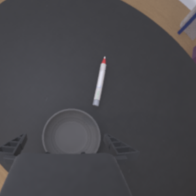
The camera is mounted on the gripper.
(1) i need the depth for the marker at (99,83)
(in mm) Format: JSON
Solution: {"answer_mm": 305}
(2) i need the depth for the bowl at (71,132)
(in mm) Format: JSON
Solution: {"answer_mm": 269}
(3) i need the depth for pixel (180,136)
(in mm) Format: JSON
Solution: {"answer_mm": 344}
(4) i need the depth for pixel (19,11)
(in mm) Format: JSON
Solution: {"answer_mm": 345}
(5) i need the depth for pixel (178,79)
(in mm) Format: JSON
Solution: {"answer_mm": 400}
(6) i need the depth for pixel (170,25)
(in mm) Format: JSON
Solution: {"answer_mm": 1612}
